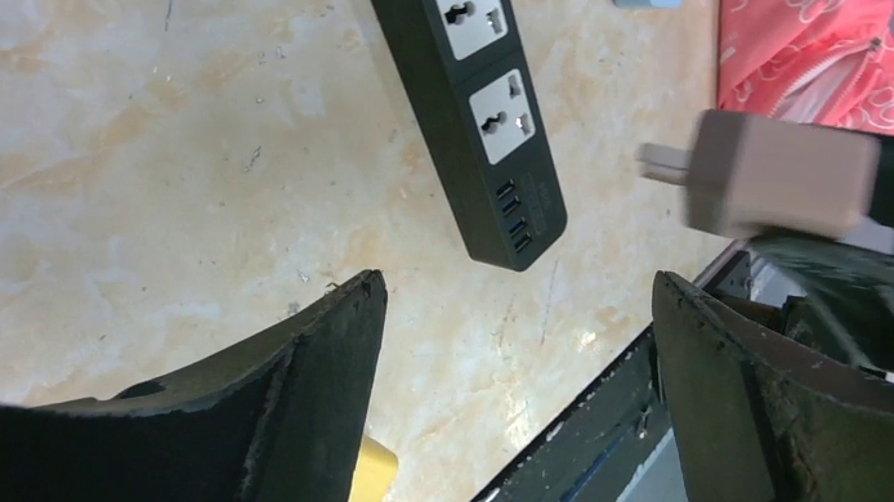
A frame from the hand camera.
the black power strip at (472, 84) L/R = left
